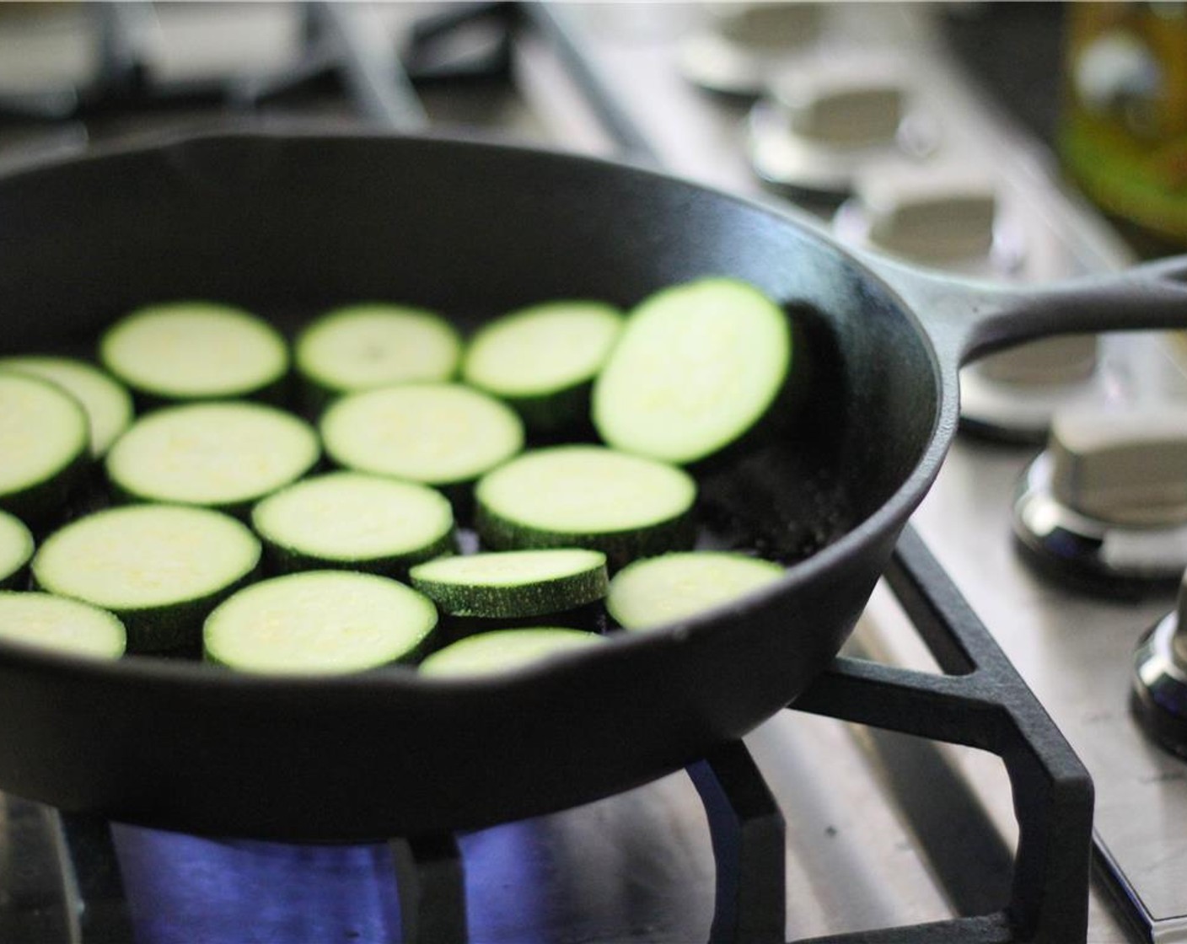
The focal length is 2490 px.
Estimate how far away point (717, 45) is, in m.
0.87
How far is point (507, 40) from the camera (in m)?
0.88
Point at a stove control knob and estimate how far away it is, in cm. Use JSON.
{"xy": [926, 211], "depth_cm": 71.4}
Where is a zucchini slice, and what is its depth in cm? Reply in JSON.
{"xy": [319, 624], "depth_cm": 55.1}
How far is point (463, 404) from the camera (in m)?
0.67
